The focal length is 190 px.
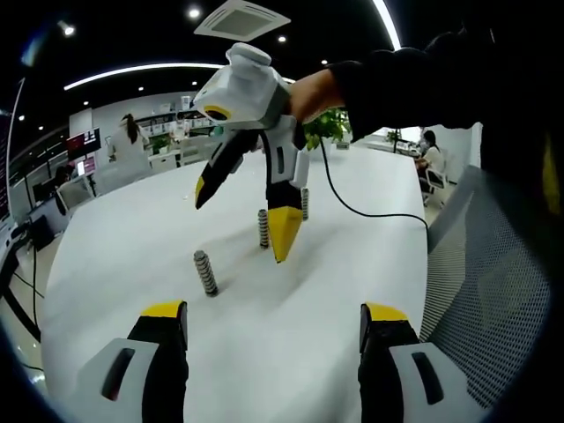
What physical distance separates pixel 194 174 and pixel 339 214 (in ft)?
2.247

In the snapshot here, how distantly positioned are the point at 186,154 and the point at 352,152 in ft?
7.731

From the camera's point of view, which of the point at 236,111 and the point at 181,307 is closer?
the point at 181,307

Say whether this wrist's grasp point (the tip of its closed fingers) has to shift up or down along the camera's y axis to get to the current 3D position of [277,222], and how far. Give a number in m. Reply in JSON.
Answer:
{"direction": "up", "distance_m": 0.055}

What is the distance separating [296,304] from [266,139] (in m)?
0.172

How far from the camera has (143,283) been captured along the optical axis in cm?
19.8

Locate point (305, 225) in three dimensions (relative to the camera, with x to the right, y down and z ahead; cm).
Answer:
(4.8, 1.2, 33.4)

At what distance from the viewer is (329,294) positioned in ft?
0.630

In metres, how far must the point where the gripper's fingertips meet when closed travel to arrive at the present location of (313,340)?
0.066

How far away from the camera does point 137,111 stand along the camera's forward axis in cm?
336.3

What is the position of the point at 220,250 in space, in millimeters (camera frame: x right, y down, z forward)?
(-88, 48, 271)

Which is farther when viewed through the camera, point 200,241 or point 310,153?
point 310,153

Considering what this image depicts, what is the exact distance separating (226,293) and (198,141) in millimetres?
2816

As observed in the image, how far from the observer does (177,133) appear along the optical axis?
133.56 inches

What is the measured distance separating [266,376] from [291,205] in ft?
0.488

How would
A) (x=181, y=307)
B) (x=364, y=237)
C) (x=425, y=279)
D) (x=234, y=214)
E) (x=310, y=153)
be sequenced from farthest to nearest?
(x=310, y=153) → (x=234, y=214) → (x=364, y=237) → (x=425, y=279) → (x=181, y=307)

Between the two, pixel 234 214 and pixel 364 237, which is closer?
pixel 364 237

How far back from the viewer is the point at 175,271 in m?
0.226

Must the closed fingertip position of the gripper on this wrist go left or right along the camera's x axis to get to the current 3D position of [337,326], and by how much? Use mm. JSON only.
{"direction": "right", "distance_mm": 53}

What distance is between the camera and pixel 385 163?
0.968 meters

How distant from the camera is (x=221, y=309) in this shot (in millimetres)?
176

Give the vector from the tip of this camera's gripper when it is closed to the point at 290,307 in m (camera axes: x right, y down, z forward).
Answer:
(0.009, 0.034, 0.065)

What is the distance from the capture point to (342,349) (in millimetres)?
131

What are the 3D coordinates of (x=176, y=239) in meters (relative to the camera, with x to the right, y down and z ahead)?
(-0.185, 0.037, 0.301)

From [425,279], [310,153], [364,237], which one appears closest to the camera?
[425,279]

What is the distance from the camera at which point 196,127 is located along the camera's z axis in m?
4.444

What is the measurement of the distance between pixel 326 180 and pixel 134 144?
2251 mm
